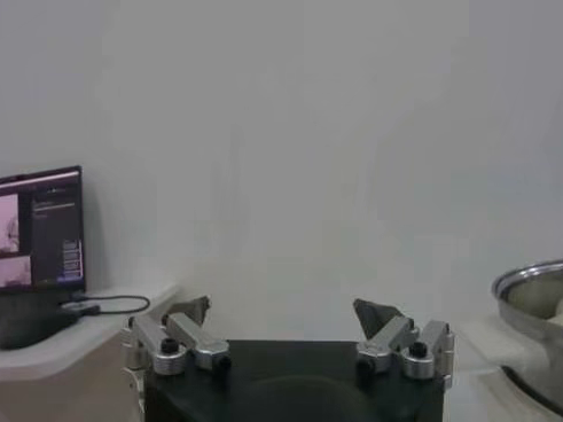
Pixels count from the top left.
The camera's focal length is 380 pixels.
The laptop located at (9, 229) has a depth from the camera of 72.6 centimetres.
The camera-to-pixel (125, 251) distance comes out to 73.9 centimetres.
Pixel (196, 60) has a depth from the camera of 70.2 centimetres.
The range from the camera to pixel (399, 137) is 65.4 centimetres.
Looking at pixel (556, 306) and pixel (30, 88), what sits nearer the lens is pixel (556, 306).
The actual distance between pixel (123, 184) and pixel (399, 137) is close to 52.7 centimetres.
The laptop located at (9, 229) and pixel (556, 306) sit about 91.1 centimetres from each other.
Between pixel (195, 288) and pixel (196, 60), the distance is 43.2 centimetres.
